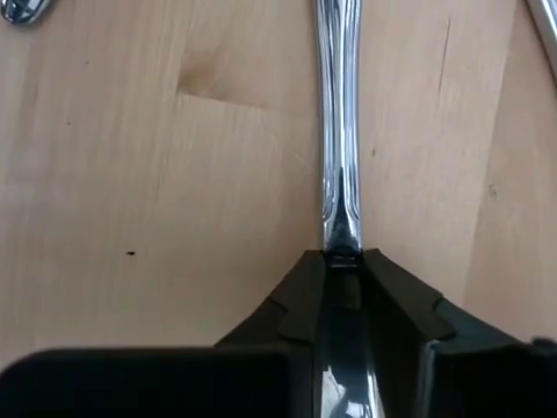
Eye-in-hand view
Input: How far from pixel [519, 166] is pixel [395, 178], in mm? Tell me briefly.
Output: As the crow flies, pixel [395, 178] to pixel [519, 166] is 36 millimeters.
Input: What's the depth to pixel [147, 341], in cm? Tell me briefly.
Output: Relative to the camera, pixel [147, 341] sits at a depth of 11.1 centimeters.
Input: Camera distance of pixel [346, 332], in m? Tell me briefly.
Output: Pixel [346, 332] is at a depth of 0.098 meters.
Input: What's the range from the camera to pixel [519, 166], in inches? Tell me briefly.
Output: In this image, the depth of pixel [519, 166] is roughly 4.0 inches.
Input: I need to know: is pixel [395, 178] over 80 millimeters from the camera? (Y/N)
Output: Y
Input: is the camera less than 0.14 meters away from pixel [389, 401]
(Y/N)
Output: Y
